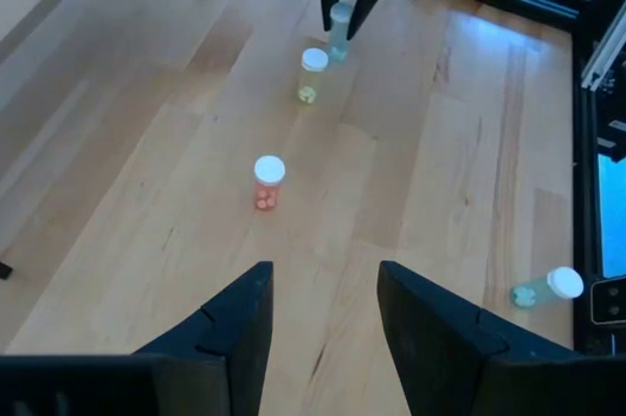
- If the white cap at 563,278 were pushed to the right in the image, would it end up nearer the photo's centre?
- No.
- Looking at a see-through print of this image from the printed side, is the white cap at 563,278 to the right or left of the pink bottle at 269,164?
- Right.
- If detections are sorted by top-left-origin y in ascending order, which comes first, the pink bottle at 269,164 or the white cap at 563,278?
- The pink bottle.
